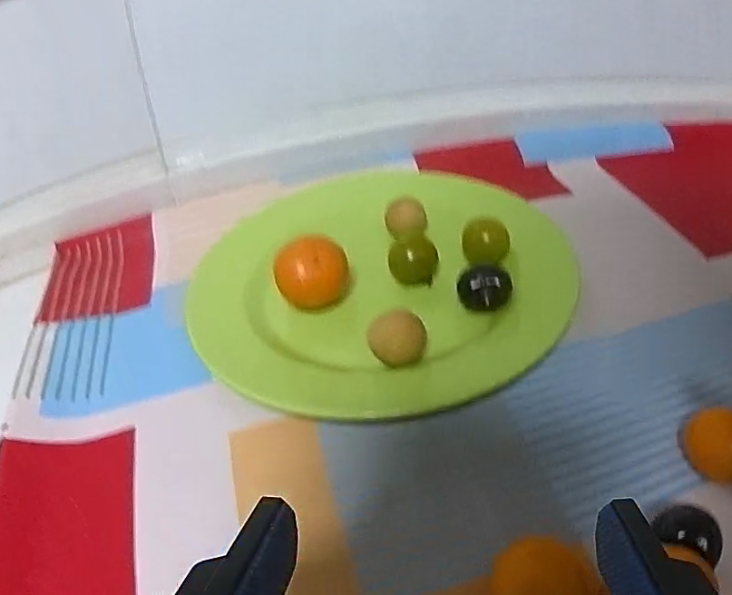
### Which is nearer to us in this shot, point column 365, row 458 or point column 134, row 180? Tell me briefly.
That's point column 365, row 458.

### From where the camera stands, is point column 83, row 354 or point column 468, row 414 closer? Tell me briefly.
Point column 468, row 414, it seems.

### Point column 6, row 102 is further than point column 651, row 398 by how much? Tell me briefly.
104 millimetres.

